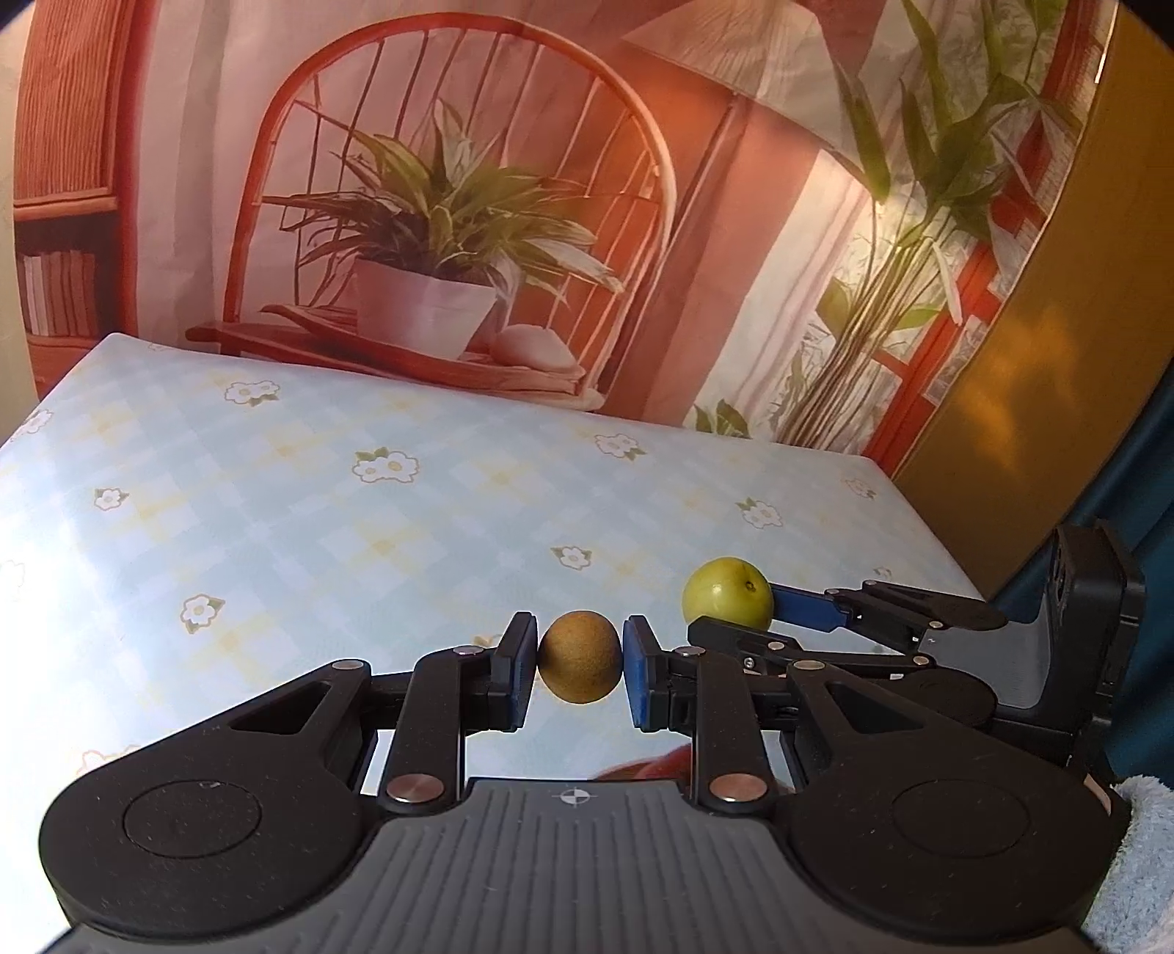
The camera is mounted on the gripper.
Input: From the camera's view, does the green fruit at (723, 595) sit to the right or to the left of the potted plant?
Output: right
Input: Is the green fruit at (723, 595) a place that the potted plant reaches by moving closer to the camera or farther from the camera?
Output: closer
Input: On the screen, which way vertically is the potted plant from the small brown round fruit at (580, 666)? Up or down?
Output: up
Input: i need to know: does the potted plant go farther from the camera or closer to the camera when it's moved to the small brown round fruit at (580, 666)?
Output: closer
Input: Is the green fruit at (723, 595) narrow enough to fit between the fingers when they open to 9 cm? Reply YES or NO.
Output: YES
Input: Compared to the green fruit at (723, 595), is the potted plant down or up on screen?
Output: up
